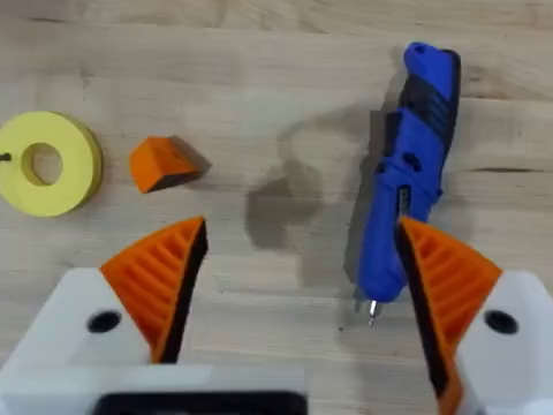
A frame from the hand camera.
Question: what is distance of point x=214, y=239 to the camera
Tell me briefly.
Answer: Measured from the camera, point x=214, y=239 is 0.377 m away.

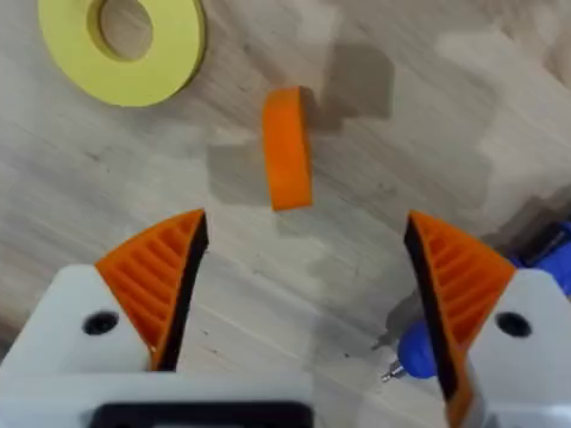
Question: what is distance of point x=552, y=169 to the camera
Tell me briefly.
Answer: Measured from the camera, point x=552, y=169 is 0.285 m away.

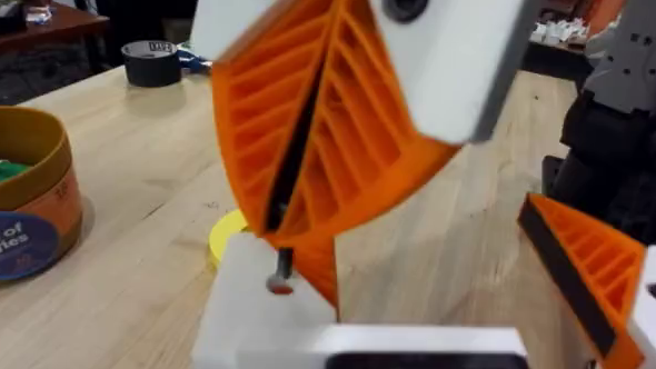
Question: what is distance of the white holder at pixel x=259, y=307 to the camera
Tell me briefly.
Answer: Measured from the camera, the white holder at pixel x=259, y=307 is 0.109 m away.

